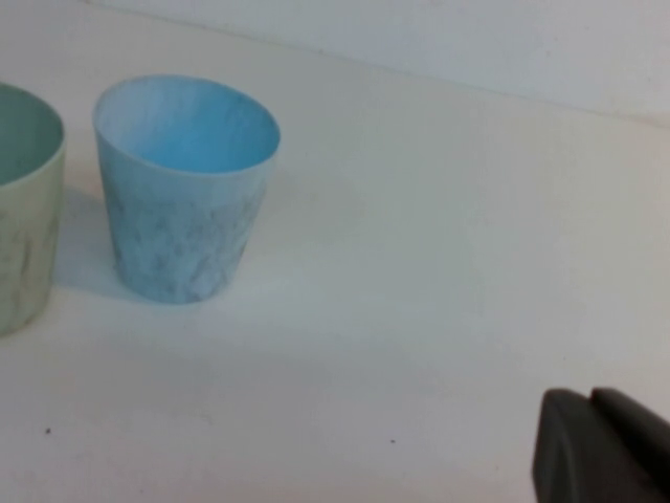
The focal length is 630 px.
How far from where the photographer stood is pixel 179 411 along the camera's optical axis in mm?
259

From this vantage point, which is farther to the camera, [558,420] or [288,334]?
[288,334]

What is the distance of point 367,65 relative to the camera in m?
0.511

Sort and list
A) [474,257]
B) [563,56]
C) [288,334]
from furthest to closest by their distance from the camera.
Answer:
[563,56] > [474,257] > [288,334]

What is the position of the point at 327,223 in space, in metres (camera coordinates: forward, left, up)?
(0.363, 0.003, 0.024)

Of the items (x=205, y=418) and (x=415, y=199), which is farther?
(x=415, y=199)

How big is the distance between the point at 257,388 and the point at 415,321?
9.4cm

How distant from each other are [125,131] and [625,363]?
276 mm

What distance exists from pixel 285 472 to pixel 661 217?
340mm

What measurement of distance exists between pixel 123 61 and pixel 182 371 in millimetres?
249

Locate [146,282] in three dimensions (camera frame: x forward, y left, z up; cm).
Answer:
(28.7, 8.4, -0.8)

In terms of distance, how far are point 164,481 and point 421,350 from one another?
0.447ft

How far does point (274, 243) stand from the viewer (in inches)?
13.44

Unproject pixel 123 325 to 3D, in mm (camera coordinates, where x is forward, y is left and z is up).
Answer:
(281, 93, -27)

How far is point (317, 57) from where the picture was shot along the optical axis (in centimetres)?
49.9

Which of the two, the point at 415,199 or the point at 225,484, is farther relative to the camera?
the point at 415,199

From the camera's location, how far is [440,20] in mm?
495

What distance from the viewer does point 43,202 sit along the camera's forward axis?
22.9cm

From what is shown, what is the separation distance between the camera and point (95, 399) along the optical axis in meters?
0.254

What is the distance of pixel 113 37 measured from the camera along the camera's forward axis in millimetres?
443

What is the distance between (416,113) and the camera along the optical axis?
47.7cm

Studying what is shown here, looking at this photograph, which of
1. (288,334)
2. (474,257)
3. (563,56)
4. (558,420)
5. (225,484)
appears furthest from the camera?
(563,56)

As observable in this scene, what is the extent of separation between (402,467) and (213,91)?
0.582 feet
